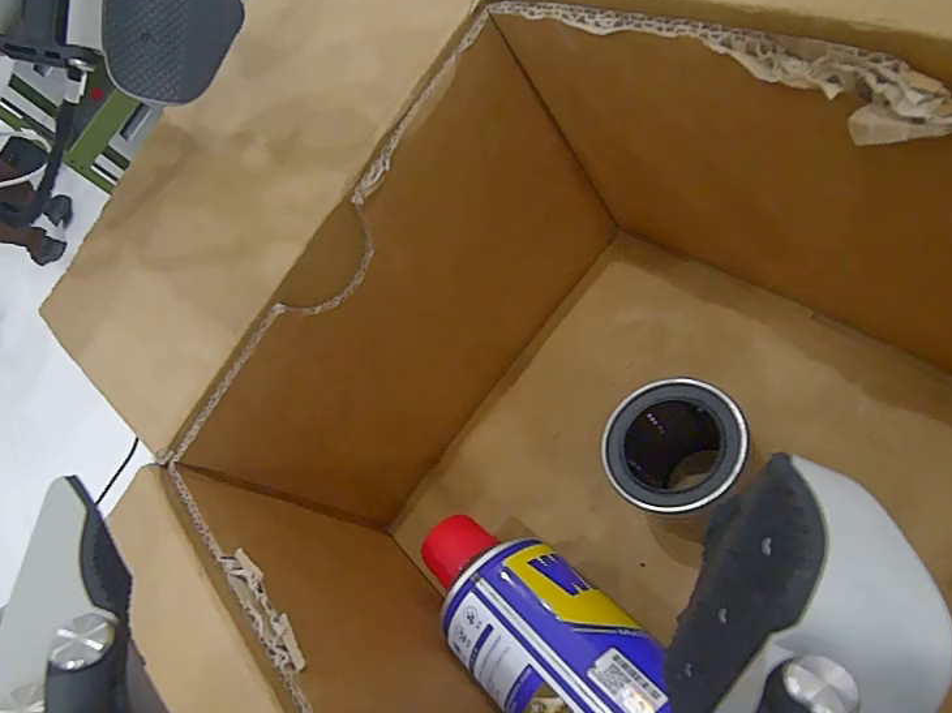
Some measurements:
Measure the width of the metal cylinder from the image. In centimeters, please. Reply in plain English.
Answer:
Approximately 5.2 cm.
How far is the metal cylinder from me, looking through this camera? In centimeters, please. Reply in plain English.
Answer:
25.7 cm, roughly.
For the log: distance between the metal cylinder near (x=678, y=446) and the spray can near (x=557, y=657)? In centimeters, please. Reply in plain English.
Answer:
10.1 cm
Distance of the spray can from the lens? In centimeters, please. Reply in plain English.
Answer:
The camera is 23.1 cm from the spray can.
